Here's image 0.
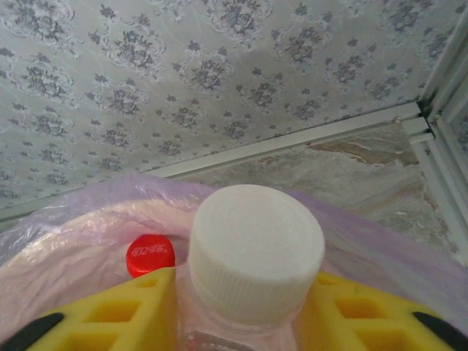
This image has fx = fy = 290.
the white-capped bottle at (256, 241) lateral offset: 0.4cm to the right
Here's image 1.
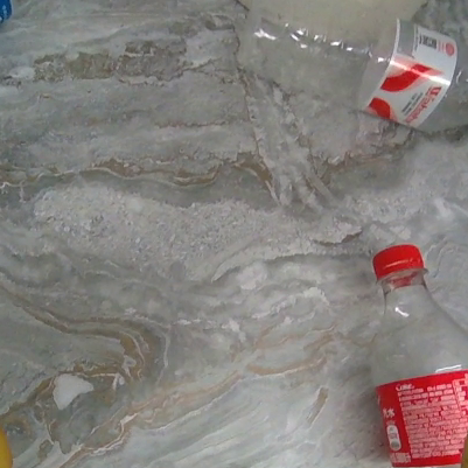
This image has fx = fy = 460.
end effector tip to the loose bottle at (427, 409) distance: 18.4cm
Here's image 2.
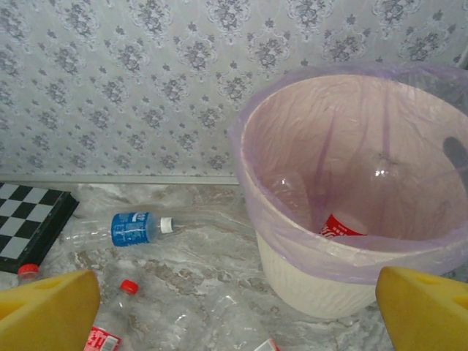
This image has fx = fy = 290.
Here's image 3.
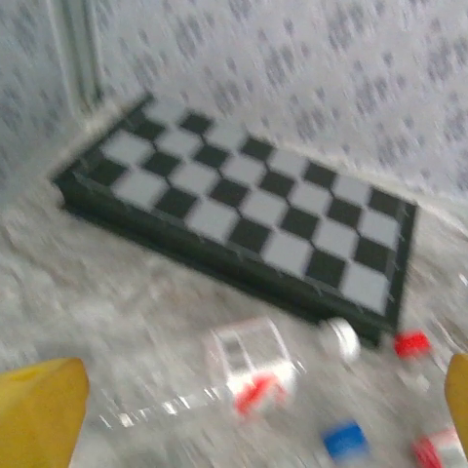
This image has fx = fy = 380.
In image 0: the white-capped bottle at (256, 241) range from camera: 6.9cm
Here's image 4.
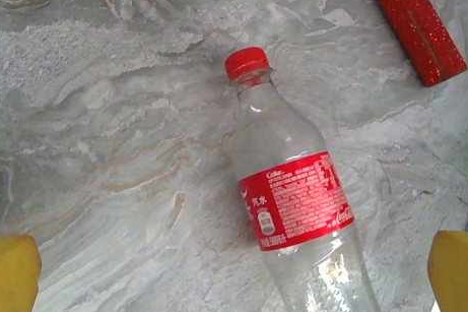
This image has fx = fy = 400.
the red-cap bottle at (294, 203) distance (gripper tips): 14.1cm
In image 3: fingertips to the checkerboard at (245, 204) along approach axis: 29.7cm
